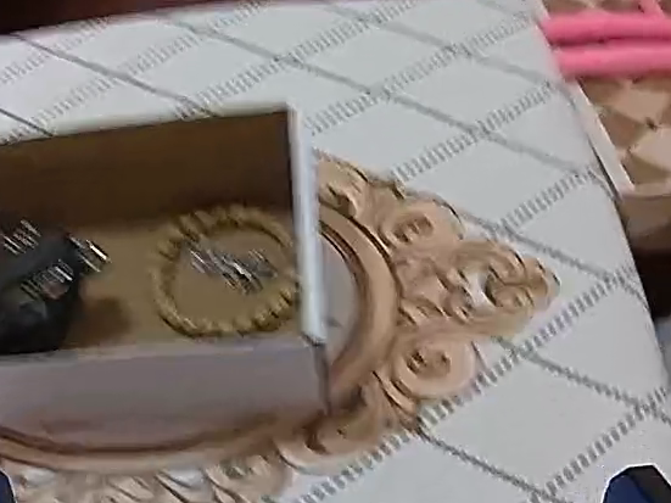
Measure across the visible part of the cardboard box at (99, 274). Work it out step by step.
Actual span: about 14.6 cm
Edges: (83, 131), (118, 441)
Span in the image = sqrt((118 - 83)^2 + (441 - 131)^2) = 312 px
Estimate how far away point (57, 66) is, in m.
0.470
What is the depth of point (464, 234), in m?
0.374
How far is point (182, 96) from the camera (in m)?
0.443
